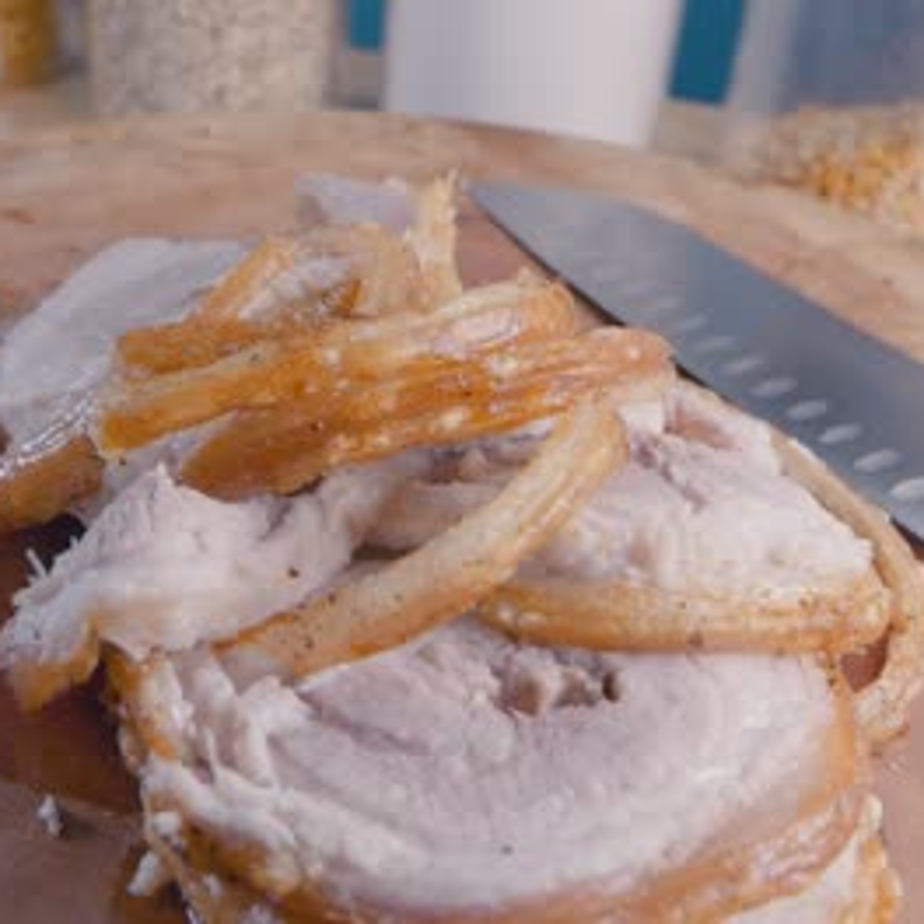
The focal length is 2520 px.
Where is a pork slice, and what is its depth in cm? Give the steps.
Pixel: (666, 509)
Edge pixels: (393, 498), (869, 547)
Apparent span = √((869 − 393)² + (547 − 498)²) = 479 px
Physical span ≈ 8.0 cm
Depth = focal length × physical span / apparent span = 2520 × 8.0 / 479 = 42.1 cm
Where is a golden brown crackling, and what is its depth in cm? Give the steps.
Pixel: (425, 411)
Edge pixels: (183, 470), (666, 348)
Apparent span = √((666 − 183)² + (470 − 348)²) = 498 px
Physical span ≈ 8.5 cm
Depth = focal length × physical span / apparent span = 2520 × 8.5 / 498 = 43.0 cm
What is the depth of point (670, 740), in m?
0.390
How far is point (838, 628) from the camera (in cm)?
41.3
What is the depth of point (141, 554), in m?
0.412
